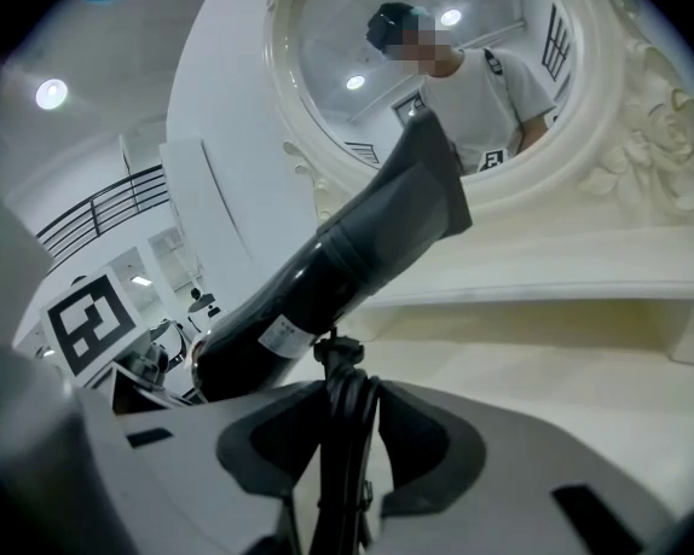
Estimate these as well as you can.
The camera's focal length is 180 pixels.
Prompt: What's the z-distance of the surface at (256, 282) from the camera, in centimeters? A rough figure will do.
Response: 96 centimeters.

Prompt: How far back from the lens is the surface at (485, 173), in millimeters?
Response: 164 millimeters.

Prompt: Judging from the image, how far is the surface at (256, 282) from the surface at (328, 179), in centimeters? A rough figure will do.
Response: 82 centimeters.

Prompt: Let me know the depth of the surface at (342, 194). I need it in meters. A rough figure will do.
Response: 0.32 meters.

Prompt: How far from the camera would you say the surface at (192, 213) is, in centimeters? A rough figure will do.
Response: 78 centimeters.

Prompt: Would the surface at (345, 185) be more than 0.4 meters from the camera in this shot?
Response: No.

